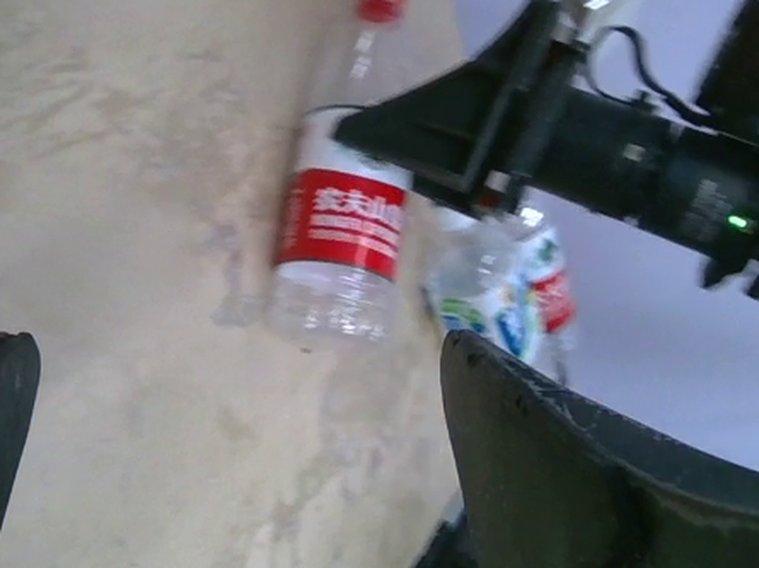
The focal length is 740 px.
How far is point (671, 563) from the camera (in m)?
0.065
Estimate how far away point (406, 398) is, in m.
0.517
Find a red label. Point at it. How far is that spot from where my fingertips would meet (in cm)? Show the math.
Where the fingertips would meet: pixel (236, 345), depth ≈ 14.8 cm
Red label: pixel (345, 208), depth ≈ 39.6 cm
Forward = object depth - fingertip depth = 39.6 - 14.8 = 24.8 cm
Right of the fingertips ≈ 4.6 cm
Down from the fingertips ≈ -3.3 cm
Distance = sqrt(forward^2 + right^2 + down^2) = sqrt(24.8^2 + 4.6^2 + (-3.3)^2) = 25.4 cm
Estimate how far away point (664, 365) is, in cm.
69.3
